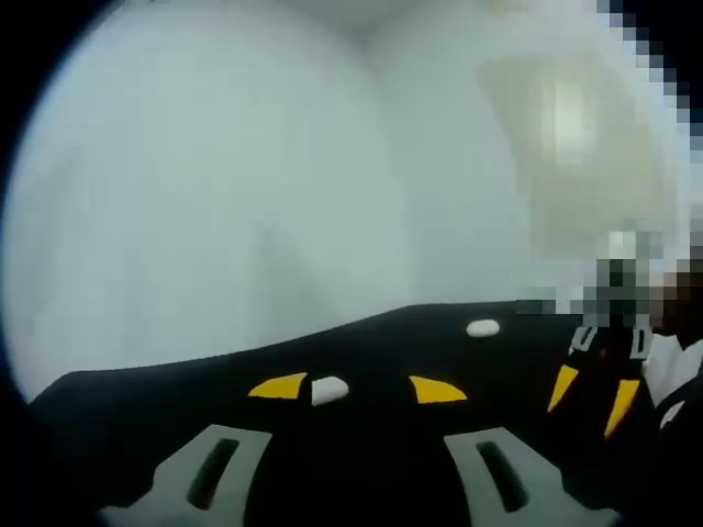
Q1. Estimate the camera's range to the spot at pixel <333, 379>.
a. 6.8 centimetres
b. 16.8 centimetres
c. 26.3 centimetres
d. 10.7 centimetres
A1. c

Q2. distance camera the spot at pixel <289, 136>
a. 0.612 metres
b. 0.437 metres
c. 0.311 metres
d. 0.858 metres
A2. a

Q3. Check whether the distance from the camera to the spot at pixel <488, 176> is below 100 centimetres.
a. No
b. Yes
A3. b

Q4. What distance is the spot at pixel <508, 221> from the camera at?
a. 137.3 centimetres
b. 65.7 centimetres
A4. b

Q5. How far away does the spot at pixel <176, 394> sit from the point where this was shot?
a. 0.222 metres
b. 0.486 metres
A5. a

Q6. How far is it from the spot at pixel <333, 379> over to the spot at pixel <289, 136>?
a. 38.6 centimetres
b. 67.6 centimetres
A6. b

